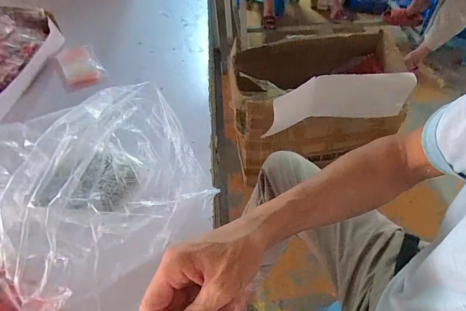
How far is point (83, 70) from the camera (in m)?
0.581
